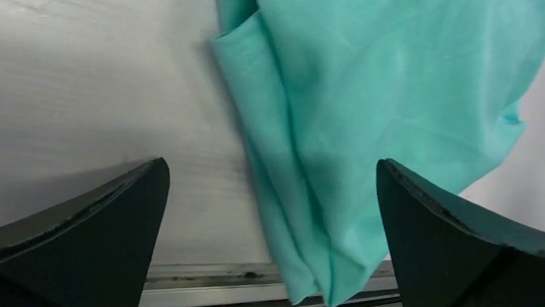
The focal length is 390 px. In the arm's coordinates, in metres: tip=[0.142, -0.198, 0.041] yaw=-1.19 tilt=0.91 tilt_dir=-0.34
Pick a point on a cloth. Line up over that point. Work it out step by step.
Cloth: at (390, 6)
Spot straight below the gripper: (236, 148)
Gap right in the picture ≈ 0.053 m
Gap up in the picture ≈ 0.060 m
Picture right, in the arm's axes = (cos(yaw), sin(yaw)) = (cos(-1.19), sin(-1.19)) = (0.372, -0.928)
Picture up, in the arm's axes = (-sin(yaw), cos(yaw)) = (0.928, 0.372)
Move = gap right × picture right + gap up × picture up = 0.053 × (0.372, -0.928) + 0.060 × (0.928, 0.372) = (0.075, -0.027) m
Target = tip + move = (0.142, -0.198) + (0.075, -0.027) = (0.217, -0.225) m
Distance to move = √(0.075² + (-0.027)²) = 0.080 m
Lined up already (within 0.02 m)? 0.080 ≥ 0.02, so no
